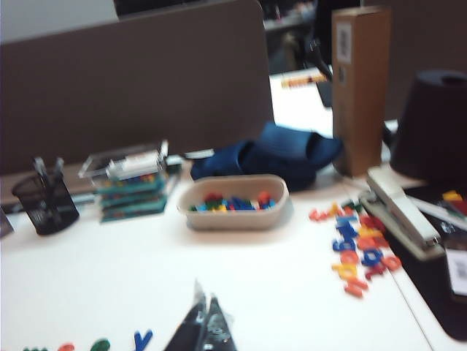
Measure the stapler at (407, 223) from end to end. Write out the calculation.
Physical span ≈ 14.7 cm
Endpoints: (367, 181), (439, 256)
Apparent span = √((439 - 367)² + (256 - 181)²) = 104 px
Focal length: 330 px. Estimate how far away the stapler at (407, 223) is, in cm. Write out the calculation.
Depth = focal length × physical span / apparent span = 330 × 14.7 / 104 = 46.6 cm
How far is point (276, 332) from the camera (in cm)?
38.5
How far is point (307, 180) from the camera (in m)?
0.624
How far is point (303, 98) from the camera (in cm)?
110.9
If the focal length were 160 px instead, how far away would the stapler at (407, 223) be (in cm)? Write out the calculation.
Depth = focal length × physical span / apparent span = 160 × 14.7 / 104 = 22.6 cm
